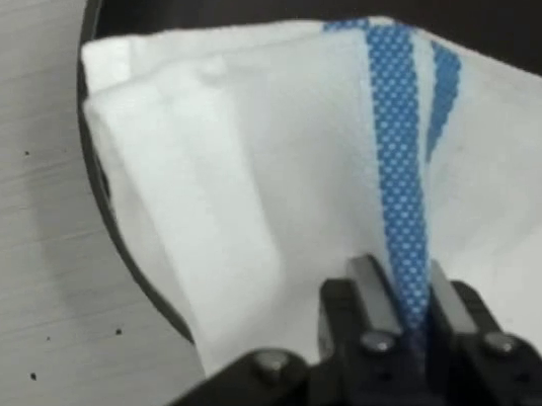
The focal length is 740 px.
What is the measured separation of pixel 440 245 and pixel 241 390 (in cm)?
8.2

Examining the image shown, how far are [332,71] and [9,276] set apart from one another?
29.8 cm

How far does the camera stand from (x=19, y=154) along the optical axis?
1.266 ft

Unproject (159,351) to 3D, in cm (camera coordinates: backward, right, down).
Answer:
(-41.5, -6.3, 8.4)

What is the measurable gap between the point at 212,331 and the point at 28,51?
25.2 cm

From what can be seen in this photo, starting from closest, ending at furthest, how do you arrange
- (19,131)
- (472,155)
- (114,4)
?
(472,155), (114,4), (19,131)

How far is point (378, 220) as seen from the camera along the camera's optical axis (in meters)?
0.16

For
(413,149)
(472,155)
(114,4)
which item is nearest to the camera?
(413,149)

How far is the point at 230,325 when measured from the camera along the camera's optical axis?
6.77 inches

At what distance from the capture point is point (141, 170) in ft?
0.54

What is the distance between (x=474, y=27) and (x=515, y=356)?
27.6 cm

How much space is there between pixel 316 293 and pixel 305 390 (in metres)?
0.05

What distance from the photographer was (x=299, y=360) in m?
0.12

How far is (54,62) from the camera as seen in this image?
1.232 feet

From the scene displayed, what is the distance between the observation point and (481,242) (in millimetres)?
183

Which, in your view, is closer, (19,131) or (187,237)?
(187,237)

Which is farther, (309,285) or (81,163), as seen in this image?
(81,163)

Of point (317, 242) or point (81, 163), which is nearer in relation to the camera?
point (317, 242)

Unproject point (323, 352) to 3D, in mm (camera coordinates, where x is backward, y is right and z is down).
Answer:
(-154, 11, 31)

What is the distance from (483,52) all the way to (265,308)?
0.25 meters

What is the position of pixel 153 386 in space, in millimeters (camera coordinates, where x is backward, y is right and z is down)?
(-420, -67, 105)

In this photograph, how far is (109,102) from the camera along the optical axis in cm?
16.4

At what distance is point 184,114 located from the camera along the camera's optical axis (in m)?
0.16
